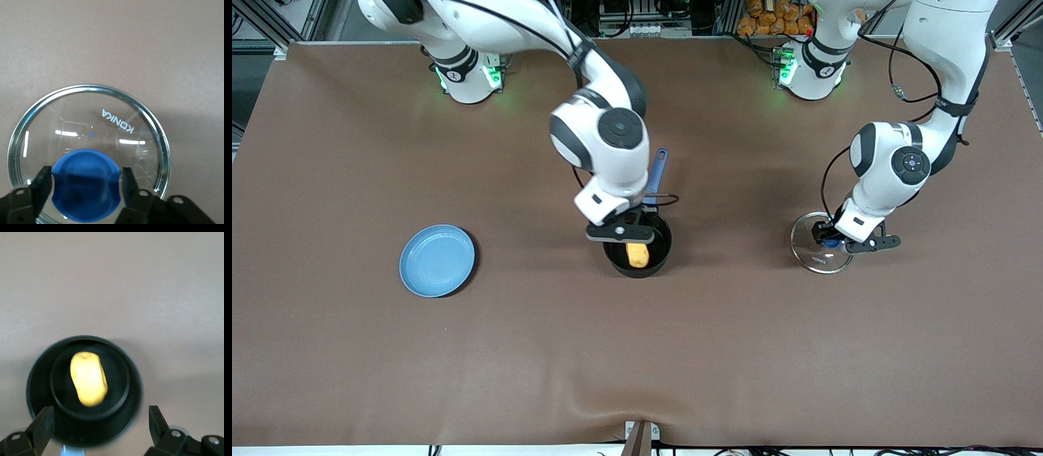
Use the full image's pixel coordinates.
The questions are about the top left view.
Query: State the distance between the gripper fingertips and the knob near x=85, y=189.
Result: The fingertips are 16 millimeters from the knob near x=85, y=189.
